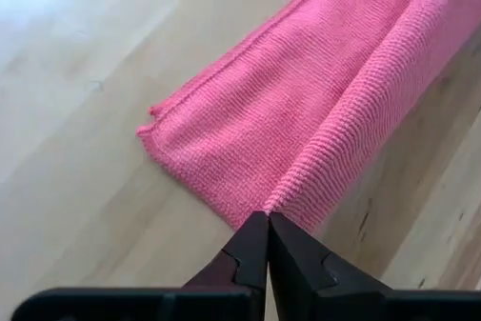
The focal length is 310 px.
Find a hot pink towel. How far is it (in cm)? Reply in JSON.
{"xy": [268, 132], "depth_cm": 16.0}
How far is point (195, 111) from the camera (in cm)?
16.0
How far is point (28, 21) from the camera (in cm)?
16.7
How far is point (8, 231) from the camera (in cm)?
14.5
